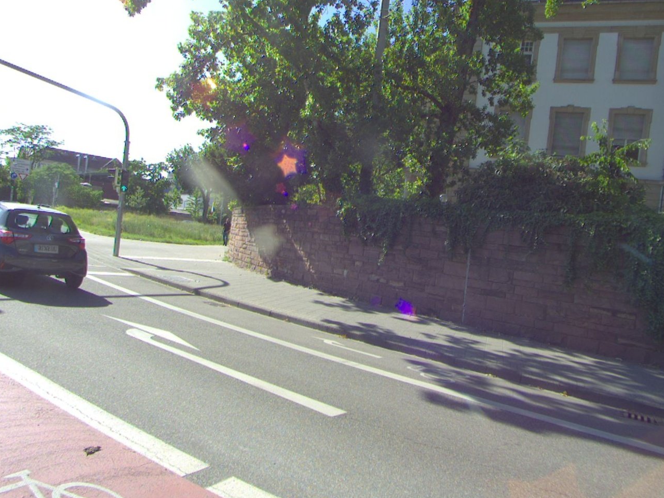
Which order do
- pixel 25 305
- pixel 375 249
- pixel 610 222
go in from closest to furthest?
pixel 25 305, pixel 610 222, pixel 375 249

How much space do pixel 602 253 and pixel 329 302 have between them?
600cm

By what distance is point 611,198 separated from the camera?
10.4m

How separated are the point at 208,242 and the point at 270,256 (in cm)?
1971

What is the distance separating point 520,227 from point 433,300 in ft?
8.44

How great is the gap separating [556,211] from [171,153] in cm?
5446

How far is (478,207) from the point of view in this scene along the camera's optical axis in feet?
36.8

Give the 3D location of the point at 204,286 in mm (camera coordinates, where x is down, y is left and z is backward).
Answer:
(926, 3224, -12904)

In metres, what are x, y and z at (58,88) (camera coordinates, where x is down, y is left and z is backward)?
(-5.02, 8.87, -16.50)

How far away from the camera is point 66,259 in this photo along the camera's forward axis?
9734 mm

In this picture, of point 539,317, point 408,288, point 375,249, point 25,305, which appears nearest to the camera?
point 25,305

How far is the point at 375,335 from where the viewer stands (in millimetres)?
9224

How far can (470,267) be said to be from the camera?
1120 centimetres

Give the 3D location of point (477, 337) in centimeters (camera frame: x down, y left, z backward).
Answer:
(166, -284, -1004)

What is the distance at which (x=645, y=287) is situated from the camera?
901cm

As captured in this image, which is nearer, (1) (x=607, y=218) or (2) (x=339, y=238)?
(1) (x=607, y=218)

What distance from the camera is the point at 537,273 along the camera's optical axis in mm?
10238

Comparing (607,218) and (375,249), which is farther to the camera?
(375,249)

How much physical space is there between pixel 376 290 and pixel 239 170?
800 cm

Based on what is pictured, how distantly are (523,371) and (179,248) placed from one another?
22.7 metres

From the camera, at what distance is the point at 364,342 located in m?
9.02

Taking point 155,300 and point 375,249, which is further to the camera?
point 375,249

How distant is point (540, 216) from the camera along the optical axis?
1031 centimetres
